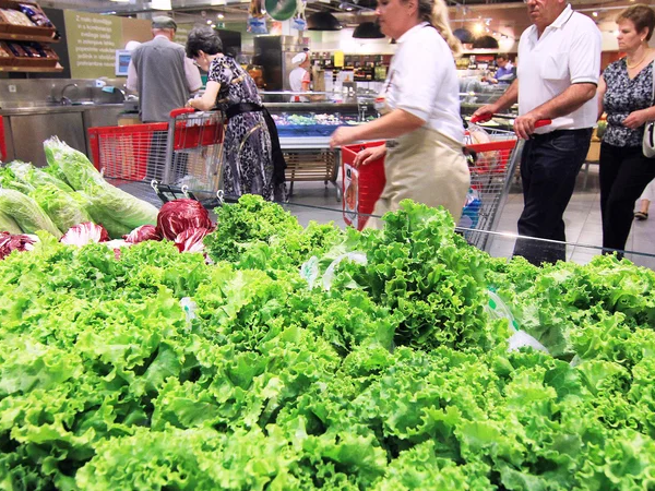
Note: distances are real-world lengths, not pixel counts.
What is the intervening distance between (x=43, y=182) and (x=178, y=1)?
31.3 feet

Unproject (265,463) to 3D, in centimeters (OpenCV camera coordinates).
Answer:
(-9, 32, 80)

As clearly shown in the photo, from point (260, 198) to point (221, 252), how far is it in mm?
312

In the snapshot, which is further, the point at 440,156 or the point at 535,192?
the point at 535,192

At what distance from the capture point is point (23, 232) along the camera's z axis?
2331mm

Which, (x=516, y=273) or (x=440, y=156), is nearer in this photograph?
(x=516, y=273)

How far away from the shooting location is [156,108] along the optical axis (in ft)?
19.7

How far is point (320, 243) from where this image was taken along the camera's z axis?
1841 millimetres

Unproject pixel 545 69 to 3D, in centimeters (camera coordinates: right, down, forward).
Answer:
(112, -91, 285)

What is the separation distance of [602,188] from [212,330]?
346 cm

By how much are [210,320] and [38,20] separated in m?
8.20

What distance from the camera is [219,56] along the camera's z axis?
4540 mm

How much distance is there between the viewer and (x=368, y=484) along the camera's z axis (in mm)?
848

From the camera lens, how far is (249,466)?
0.79m

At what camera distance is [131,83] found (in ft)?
20.8

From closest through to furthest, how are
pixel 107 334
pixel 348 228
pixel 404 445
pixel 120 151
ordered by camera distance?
pixel 404 445 < pixel 107 334 < pixel 348 228 < pixel 120 151

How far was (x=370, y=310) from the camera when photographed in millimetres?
1249

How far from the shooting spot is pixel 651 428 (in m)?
0.98

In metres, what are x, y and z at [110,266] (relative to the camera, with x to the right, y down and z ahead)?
(-0.61, 0.06, 1.56)

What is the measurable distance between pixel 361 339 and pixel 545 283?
633mm

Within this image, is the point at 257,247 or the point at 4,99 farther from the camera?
the point at 4,99

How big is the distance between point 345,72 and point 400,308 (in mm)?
16126

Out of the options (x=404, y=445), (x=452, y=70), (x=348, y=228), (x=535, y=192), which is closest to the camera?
(x=404, y=445)
